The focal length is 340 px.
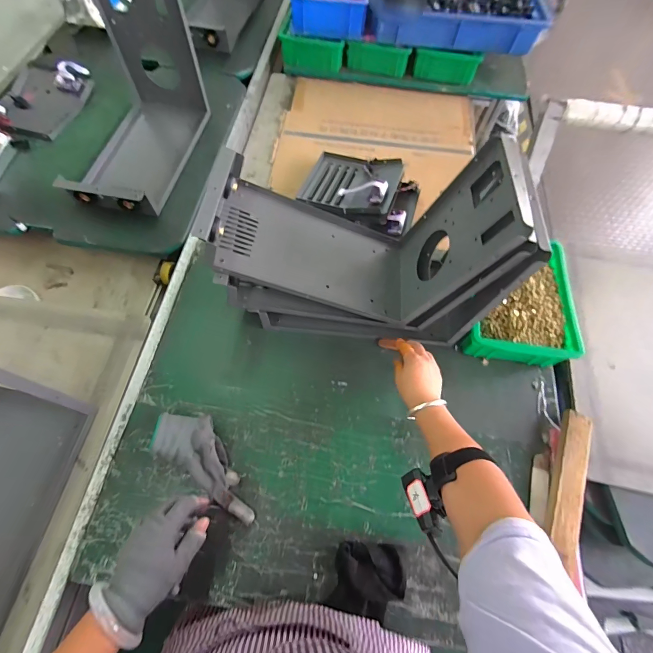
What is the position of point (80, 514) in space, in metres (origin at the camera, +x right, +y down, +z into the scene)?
(-0.348, 0.266, 0.484)

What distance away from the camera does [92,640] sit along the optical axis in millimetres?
305

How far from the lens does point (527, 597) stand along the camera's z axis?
0.762 ft

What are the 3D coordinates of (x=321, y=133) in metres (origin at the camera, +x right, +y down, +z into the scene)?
(-0.013, -0.520, 0.922)

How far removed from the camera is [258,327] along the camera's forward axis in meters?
0.614

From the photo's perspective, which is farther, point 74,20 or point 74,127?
point 74,20

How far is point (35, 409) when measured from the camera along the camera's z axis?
59.8 cm

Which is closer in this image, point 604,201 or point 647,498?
point 647,498

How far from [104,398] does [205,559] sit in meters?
0.296

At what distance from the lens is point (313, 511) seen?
0.498m

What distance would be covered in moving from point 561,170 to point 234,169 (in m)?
2.063

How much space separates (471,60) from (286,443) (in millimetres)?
1068

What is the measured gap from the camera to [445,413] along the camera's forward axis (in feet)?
1.472

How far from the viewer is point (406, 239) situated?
0.660 m

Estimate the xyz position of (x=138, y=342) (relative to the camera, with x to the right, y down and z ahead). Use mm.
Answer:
(-328, 28, 599)

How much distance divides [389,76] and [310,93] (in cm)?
22.8

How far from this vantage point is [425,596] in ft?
1.512

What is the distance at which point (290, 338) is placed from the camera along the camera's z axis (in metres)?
0.603

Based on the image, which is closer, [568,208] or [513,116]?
[513,116]

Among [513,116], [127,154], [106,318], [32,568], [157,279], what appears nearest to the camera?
[32,568]

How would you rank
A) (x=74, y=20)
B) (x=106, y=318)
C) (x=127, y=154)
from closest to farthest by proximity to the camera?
(x=106, y=318), (x=127, y=154), (x=74, y=20)

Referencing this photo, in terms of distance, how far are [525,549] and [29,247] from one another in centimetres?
97.5

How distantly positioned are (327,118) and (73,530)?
104.3 centimetres
